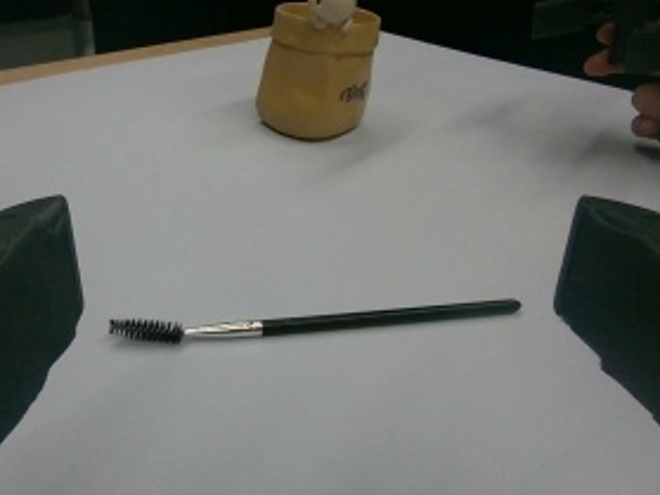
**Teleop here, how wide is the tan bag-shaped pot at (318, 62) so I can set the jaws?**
7.5 centimeters

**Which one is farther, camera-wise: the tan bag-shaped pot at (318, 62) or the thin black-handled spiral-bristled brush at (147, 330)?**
The tan bag-shaped pot

